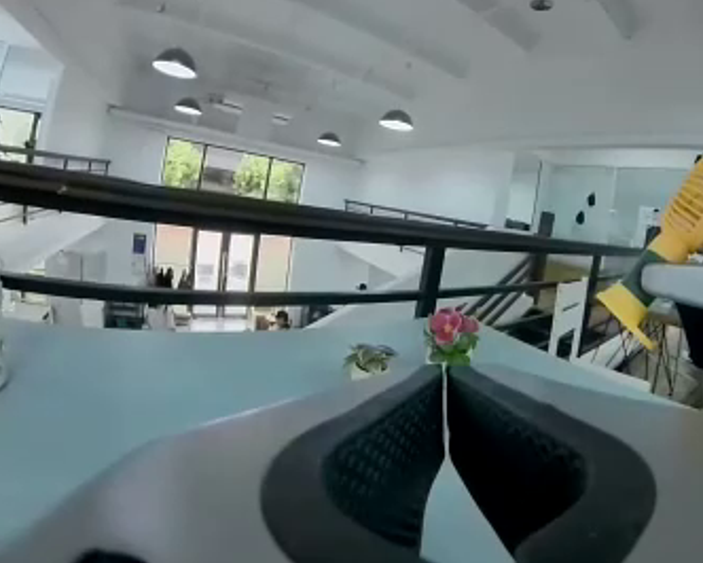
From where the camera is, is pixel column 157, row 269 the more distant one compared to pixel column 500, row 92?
Yes
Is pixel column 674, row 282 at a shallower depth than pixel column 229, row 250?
Yes
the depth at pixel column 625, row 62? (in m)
Around 2.28 meters
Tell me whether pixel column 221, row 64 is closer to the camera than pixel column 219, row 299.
No
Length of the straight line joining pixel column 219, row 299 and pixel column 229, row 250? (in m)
Around 6.71 meters
